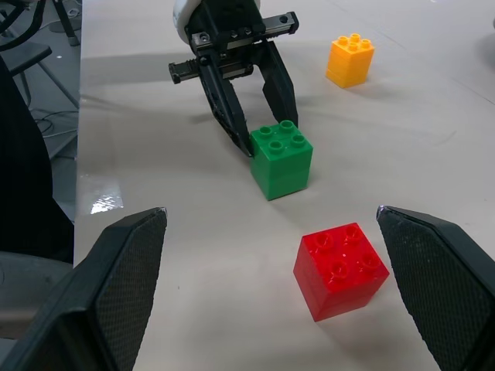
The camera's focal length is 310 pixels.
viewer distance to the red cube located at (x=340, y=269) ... 13.5 centimeters.
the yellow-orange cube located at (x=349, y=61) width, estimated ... 4.1 centimeters.
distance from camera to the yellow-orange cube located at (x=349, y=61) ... 28.4 centimeters.
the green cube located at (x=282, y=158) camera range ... 18.4 centimeters.
